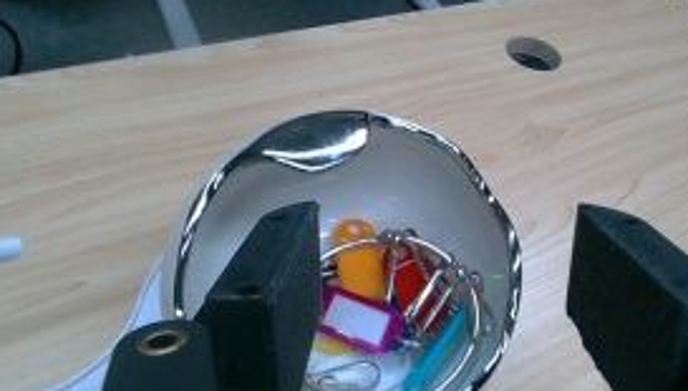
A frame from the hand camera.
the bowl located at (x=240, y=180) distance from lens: 8.0 inches
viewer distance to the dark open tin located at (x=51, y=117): Dark open tin not visible
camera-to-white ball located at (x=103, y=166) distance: Not in view
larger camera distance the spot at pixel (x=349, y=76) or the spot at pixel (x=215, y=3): The spot at pixel (x=215, y=3)
